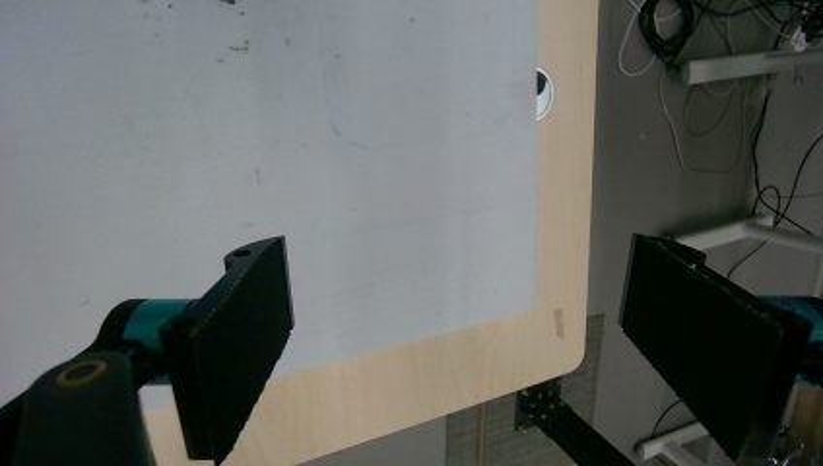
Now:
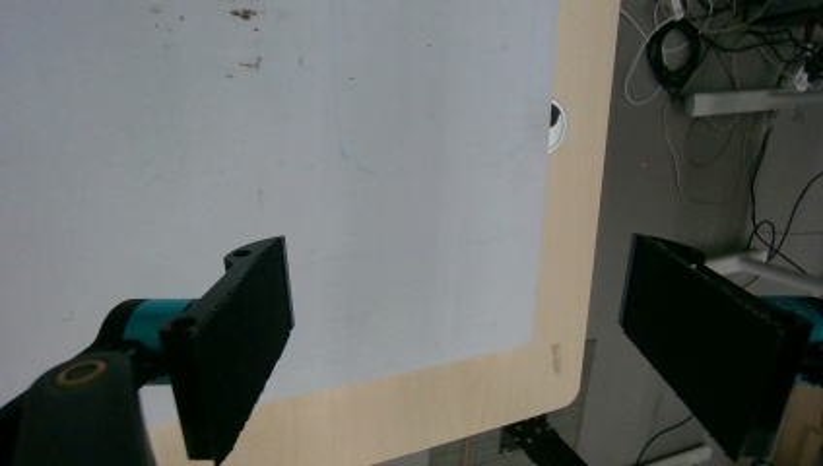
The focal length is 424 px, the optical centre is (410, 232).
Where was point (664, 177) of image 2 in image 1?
[664, 148]
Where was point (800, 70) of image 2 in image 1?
[797, 30]
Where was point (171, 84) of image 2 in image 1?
[165, 71]
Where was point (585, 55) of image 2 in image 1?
[568, 21]
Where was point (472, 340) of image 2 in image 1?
[474, 309]
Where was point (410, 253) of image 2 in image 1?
[407, 225]
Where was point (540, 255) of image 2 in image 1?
[536, 222]
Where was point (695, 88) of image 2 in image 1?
[690, 55]
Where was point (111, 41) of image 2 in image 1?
[104, 33]
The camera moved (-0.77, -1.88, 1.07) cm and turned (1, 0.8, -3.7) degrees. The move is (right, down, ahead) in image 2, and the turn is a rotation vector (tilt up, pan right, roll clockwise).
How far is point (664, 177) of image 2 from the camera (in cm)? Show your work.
Match in image 1: (664, 148)
Lens distortion: small
Corrected for the turn = (664, 148) rotated by (-1, -0.8, 3.7) degrees = (660, 172)
Disparity in y = 172 - 177 = -5 px, too small to triangulate
Estimated depth ≈ 134.4 cm
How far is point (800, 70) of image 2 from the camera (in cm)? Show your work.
Match in image 1: (797, 30)
Lens distortion: small
Corrected for the turn = (797, 30) rotated by (-1, -0.8, 3.7) degrees = (795, 66)
Disparity in x = 795 - 800 = -5 px, too small to triangulate
Estimated depth ≈ 138.2 cm
